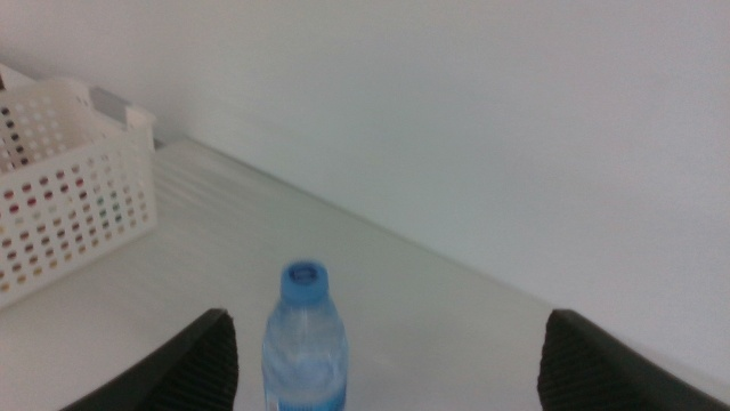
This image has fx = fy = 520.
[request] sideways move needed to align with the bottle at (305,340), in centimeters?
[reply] left 4.9
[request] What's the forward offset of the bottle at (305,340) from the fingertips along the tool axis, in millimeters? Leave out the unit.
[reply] 203
